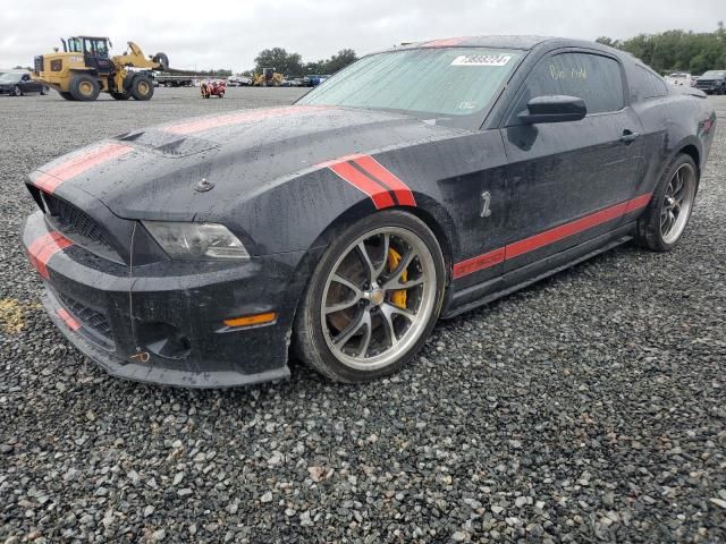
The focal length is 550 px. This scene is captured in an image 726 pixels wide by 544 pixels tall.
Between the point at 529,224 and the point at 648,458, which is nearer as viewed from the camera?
the point at 648,458

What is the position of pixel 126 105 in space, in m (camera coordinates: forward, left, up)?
(17.69, 7.66, 5.39)

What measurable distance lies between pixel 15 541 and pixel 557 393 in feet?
6.22

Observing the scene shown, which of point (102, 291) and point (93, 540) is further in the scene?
point (102, 291)

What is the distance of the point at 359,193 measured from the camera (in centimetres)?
199

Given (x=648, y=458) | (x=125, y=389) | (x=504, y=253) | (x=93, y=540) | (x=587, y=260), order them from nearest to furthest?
(x=93, y=540) < (x=648, y=458) < (x=125, y=389) < (x=504, y=253) < (x=587, y=260)

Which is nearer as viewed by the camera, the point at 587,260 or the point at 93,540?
the point at 93,540

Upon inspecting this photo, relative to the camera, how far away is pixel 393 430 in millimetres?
1982

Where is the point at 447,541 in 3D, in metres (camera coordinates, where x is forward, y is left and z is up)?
(1.53, -0.24, -0.76)

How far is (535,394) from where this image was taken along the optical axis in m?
2.20

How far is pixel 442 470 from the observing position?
1.79 metres

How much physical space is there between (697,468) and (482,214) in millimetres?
1249

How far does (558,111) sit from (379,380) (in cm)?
145

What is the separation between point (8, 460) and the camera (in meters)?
1.81

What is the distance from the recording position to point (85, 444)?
188cm

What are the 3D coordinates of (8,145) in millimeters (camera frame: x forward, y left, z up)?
(8664, 5627, 2008)

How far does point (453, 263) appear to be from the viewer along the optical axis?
95.0 inches

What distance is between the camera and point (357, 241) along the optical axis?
6.79 ft

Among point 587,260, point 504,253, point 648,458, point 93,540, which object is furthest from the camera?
point 587,260

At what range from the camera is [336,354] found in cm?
213

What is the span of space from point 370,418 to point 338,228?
722 mm

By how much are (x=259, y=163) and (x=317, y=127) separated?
0.47 meters

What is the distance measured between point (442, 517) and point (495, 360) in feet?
3.18
